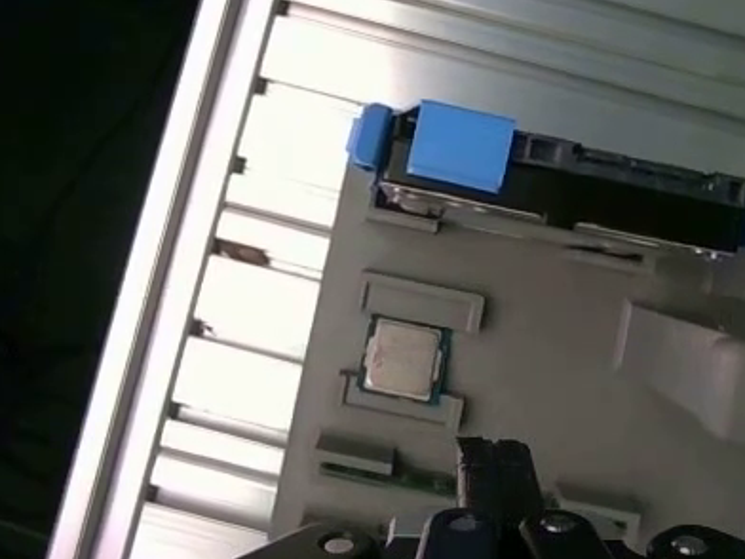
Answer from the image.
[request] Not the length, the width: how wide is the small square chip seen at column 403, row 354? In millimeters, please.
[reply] From the image, the width of the small square chip seen at column 403, row 354 is estimated at 35mm.
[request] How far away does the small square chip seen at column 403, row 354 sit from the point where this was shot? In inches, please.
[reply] Relative to the camera, the small square chip seen at column 403, row 354 sits at a depth of 13.3in.
